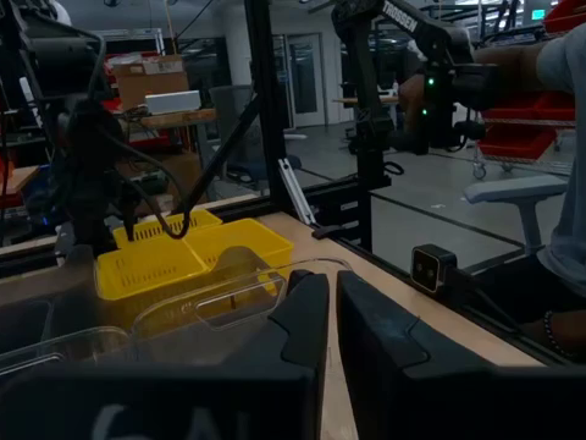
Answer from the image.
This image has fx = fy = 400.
- How far off is pixel (488, 320) from whoever took this picture, in m? Just the number.
= 0.430
- camera to pixel (344, 267) distance pls
(in m) Just the number.
= 0.571
- Camera-to-pixel (374, 324) range, in m? Just the number.
= 0.074
- Depth of pixel (419, 291) from the viewer, in m? Just the number.
= 0.503
- Camera-to-pixel (94, 102) range, in m? Just the number.
= 0.444
- Estimate depth: pixel (155, 111). (in m) Just the number.
= 2.387
